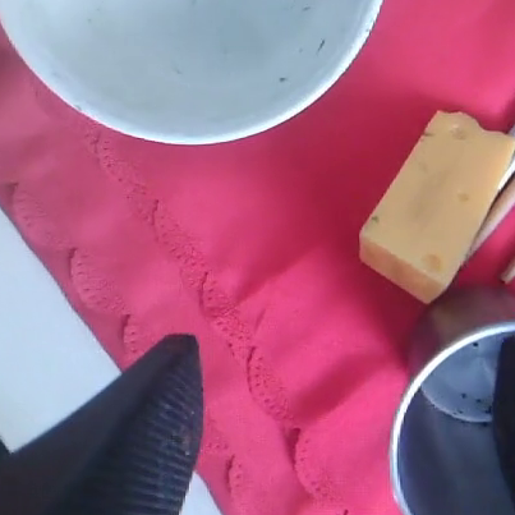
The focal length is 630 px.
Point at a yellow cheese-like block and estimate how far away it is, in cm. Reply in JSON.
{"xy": [418, 235], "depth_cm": 20.9}
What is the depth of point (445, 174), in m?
0.225
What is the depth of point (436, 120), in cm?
23.9
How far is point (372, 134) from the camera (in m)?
0.248
